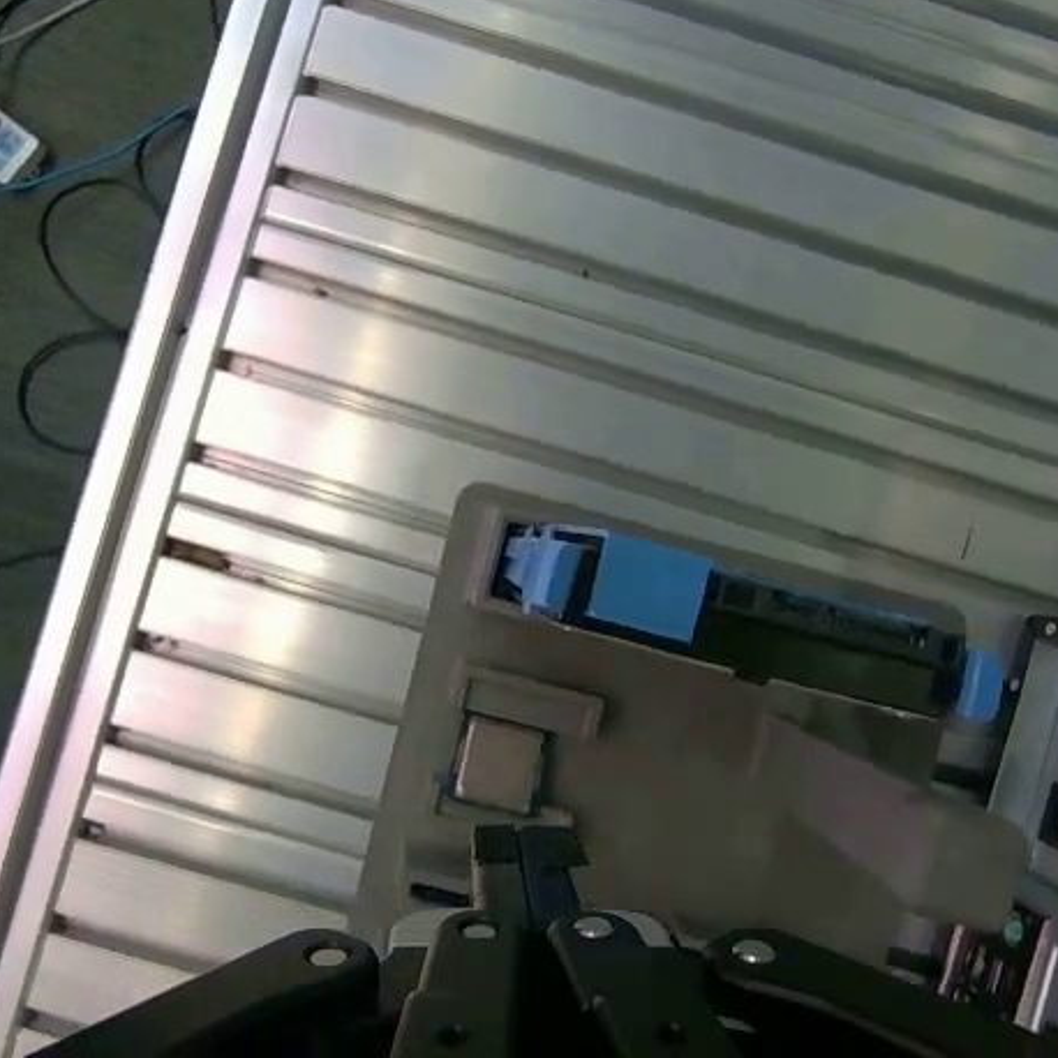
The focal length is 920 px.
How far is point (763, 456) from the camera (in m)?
0.38
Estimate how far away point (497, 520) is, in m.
0.34
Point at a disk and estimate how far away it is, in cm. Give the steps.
Position in the image: (652, 585)
Edge pixels: (597, 573), (701, 603)
Span in the image = √((701 − 597)² + (603 − 573)²) = 108 px
True span ≈ 2.6 cm
Depth = focal length × true span / span in the image = 920 × 2.6 / 108 = 22.1 cm
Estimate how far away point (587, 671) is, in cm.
36.8
